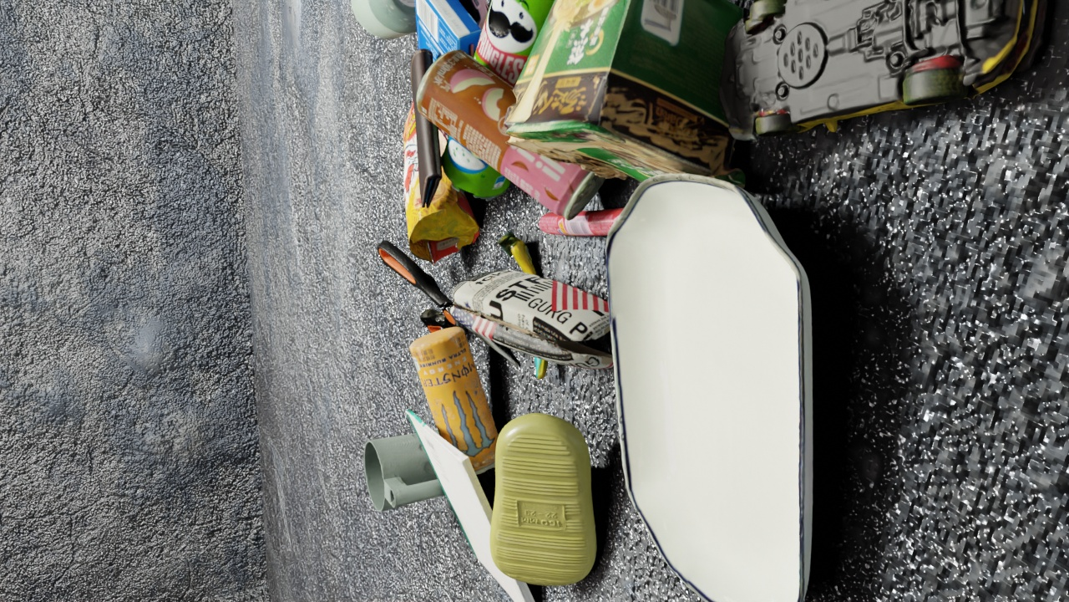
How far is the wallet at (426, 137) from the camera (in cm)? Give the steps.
Opposite edges: (419, 49), (431, 202)
Actual span ≈ 14.4 cm
Apparent span = √((431 − 419)² + (202 − 49)²) = 153 px
Focal length ≈ 770 px
Distance = focal length × actual span ÷ apparent span = 770 × 14.4 ÷ 153 = 72.5 cm
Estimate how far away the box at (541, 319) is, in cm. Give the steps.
Opposite edges: (451, 294), (608, 347)
Actual span ≈ 13.3 cm
Apparent span = √((608 − 451)² + (347 − 294)²) = 166 px
Distance = focal length × actual span ÷ apparent span = 770 × 13.3 ÷ 166 = 61.7 cm
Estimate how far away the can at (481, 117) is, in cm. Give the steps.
Opposite edges: (426, 70), (594, 194)
Actual span ≈ 15.6 cm
Apparent span = √((594 − 426)² + (194 − 70)²) = 209 px
Distance = focal length × actual span ÷ apparent span = 770 × 15.6 ÷ 209 = 57.5 cm
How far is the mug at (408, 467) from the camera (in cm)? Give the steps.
Opposite edges: (389, 437), (407, 504)
Actual span ≈ 8.2 cm
Apparent span = √((407 − 389)² + (504 − 437)²) = 69 px
Distance = focal length × actual span ÷ apparent span = 770 × 8.2 ÷ 69 = 91.5 cm
